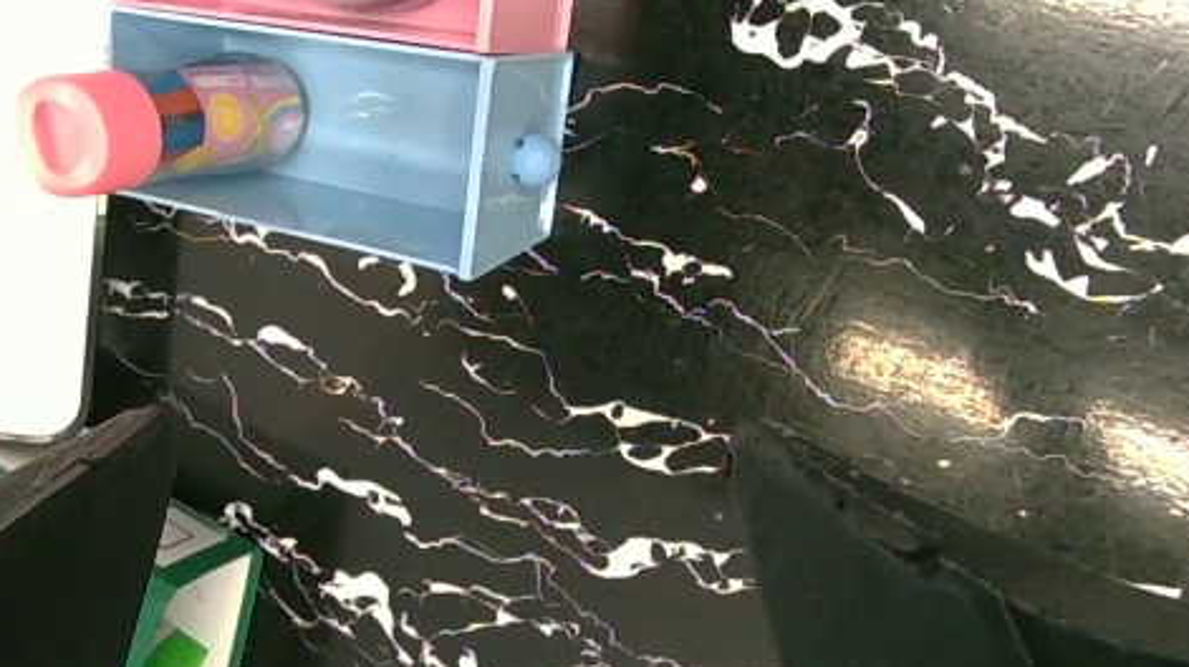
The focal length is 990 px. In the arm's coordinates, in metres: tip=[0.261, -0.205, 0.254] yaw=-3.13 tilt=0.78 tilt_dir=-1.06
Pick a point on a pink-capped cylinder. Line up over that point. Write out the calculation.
Pink-capped cylinder: pixel (102, 132)
Where the gripper would land: (739, 240)
Error right in the picture ≈ -0.187 m
Error up in the picture ≈ 0.037 m
Picture right, in the arm's axes = (cos(yaw), sin(yaw)) = (cos(-3.13), sin(-3.13)) = (-1.000, -0.012)
Picture up, in the arm's axes = (-sin(yaw), cos(yaw)) = (0.012, -1.000)
Move = error right × picture right + error up × picture up = -0.187 × (-1.000, -0.012) + 0.037 × (0.012, -1.000) = (0.187, -0.035) m
Target = tip + move = (0.261, -0.205) + (0.187, -0.035) = (0.448, -0.240) m
Distance to move = √(0.187² + (-0.035)²) = 0.190 m
Lined up already (within 0.02 m)? 0.190 ≥ 0.02, so no
